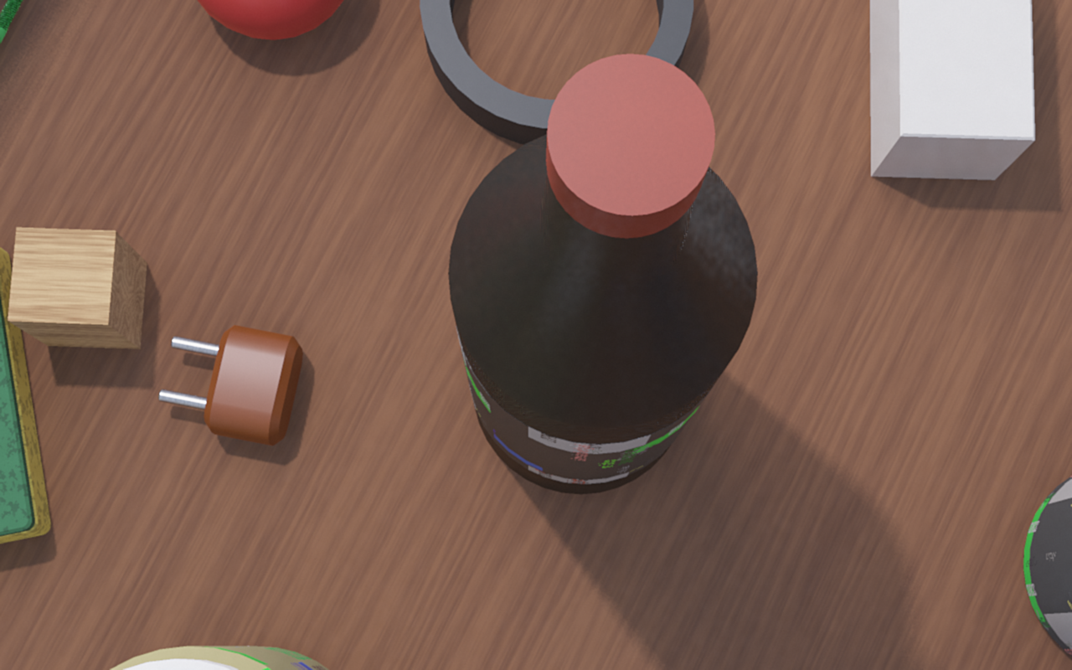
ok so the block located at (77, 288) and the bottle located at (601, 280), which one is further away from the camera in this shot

the block

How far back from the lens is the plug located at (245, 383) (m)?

0.573 m

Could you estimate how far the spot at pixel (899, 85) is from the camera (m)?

0.568 m

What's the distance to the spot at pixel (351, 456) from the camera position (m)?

0.594 m

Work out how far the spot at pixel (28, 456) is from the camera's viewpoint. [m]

0.576 m

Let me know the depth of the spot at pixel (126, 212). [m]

0.610 m

